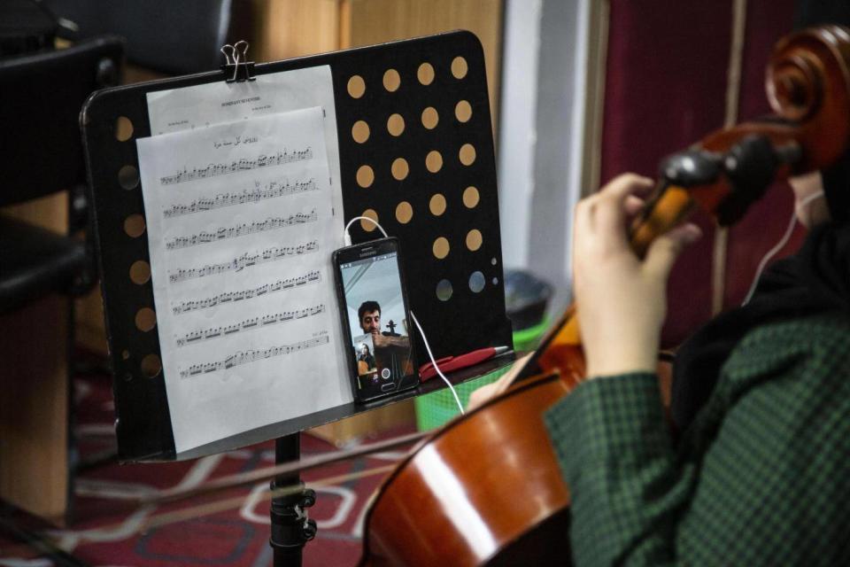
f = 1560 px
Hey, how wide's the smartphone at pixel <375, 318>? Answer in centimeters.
~6.4 cm.
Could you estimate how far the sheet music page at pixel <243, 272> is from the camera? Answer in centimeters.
~140.8 cm.
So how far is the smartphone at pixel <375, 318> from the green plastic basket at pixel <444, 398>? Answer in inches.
~36.5 in.
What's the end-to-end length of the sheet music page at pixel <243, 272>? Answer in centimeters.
~27.7 cm.
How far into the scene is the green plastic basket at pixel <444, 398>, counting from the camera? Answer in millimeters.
~2395 mm.
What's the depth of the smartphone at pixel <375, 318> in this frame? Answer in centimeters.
~148.3 cm.
